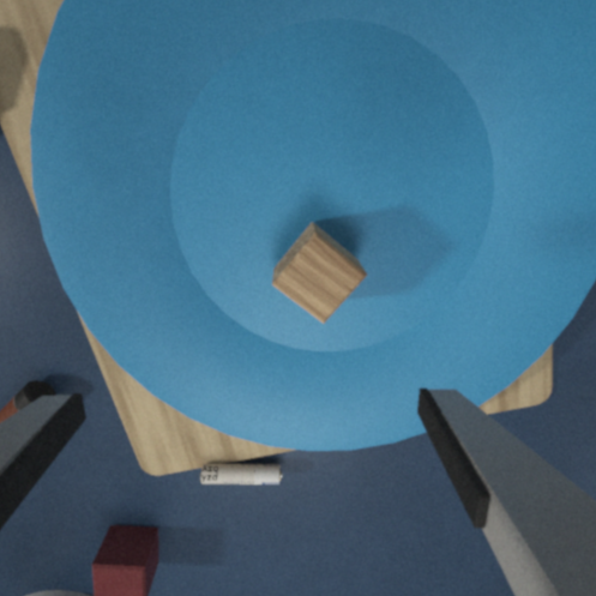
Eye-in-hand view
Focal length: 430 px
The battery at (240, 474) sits 239 mm from the camera.
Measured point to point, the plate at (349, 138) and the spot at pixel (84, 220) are 121 mm apart.
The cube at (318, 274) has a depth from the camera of 178 mm.
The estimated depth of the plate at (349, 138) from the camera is 188 mm.
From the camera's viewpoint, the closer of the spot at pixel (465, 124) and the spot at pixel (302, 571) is the spot at pixel (465, 124).
